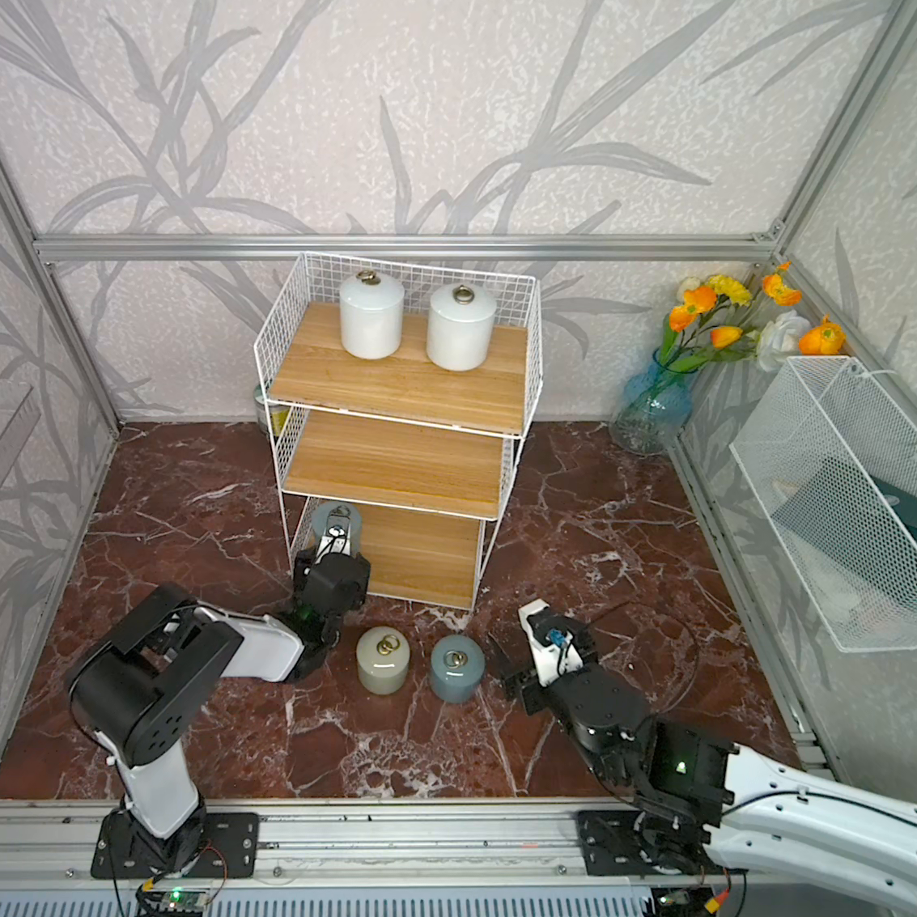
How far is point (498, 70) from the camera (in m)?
0.798
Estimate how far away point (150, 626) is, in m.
0.513
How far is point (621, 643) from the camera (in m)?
0.931
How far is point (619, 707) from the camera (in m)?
0.560
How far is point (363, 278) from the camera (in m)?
0.681
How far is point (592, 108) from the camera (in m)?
0.834
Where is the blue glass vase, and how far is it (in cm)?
(655, 410), 111.0 cm
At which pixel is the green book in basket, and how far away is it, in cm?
(882, 521), 64.3 cm
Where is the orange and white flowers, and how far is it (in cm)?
(715, 318), 103.8 cm
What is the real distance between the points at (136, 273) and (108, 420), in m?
0.345
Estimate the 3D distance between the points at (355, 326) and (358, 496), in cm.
22.9
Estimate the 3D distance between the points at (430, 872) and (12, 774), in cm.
57.7
